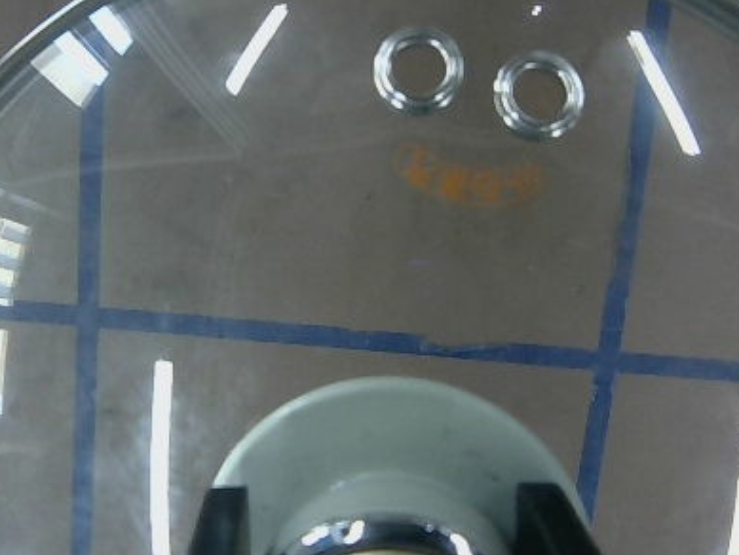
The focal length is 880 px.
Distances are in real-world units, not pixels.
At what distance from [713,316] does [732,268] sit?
2.7 centimetres

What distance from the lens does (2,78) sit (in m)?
0.19

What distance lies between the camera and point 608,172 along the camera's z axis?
340mm

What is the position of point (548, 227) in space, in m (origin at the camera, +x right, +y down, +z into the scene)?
(0.072, -0.021, 0.358)

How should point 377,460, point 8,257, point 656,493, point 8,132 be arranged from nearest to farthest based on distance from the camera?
1. point 377,460
2. point 8,132
3. point 8,257
4. point 656,493

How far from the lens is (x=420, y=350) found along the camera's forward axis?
0.39m

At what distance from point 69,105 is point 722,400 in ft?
1.01

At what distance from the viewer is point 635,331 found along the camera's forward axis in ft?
1.30

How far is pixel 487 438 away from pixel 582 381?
0.27 metres

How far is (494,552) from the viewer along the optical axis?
0.14 m

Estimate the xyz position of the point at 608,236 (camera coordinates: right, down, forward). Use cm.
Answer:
(9.9, -1.7, 37.0)

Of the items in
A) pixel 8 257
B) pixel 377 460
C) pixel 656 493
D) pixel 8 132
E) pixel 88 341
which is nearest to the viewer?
pixel 377 460

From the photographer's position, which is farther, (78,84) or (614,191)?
(614,191)

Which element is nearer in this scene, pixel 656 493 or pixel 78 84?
pixel 78 84

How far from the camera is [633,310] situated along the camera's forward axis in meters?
0.39

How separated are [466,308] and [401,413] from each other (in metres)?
0.22

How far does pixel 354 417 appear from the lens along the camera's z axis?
15.7 centimetres

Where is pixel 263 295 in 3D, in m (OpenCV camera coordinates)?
(-0.044, 0.007, 0.362)

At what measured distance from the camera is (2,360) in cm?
26.6

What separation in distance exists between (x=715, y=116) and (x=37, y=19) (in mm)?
271

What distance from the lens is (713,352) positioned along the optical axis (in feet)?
1.29

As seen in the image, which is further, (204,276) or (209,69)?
(204,276)

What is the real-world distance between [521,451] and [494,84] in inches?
6.02
